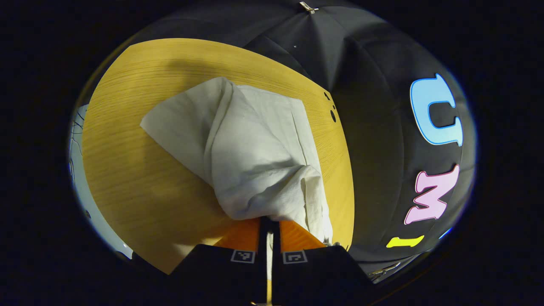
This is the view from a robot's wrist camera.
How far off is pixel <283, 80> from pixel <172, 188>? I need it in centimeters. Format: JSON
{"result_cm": 26.3}
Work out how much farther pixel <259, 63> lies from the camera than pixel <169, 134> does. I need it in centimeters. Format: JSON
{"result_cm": 9.5}
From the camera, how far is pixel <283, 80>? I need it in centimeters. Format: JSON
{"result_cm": 23.0}
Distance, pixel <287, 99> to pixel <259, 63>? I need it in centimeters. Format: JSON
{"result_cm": 8.9}
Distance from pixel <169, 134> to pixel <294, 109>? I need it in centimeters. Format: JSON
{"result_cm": 20.2}
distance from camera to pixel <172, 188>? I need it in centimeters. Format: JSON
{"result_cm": 8.6}
